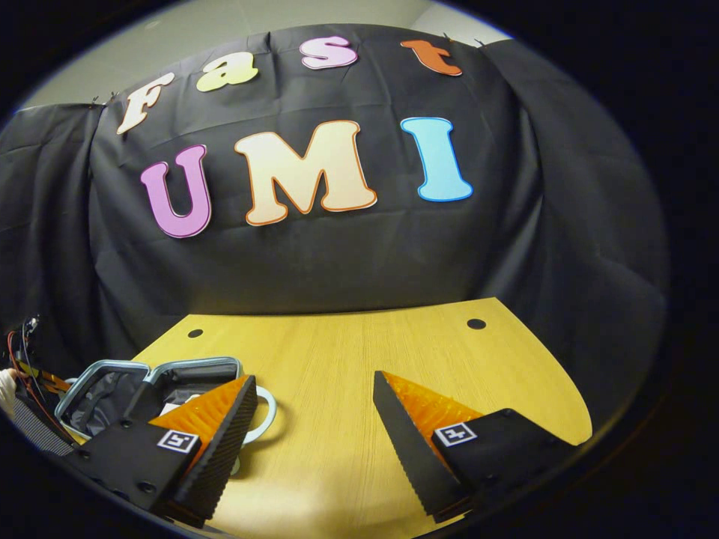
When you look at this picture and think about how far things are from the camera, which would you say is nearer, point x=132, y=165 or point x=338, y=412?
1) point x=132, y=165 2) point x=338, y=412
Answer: 2)
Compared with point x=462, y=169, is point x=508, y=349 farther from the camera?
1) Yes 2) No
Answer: 2)
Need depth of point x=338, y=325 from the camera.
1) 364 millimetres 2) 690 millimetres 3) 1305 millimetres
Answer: 2)
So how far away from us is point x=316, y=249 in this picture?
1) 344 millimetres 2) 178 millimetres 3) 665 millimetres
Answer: 3)
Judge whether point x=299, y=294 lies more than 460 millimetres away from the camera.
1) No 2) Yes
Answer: 2)
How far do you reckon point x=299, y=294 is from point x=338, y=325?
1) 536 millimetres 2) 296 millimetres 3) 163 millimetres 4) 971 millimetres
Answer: 3)
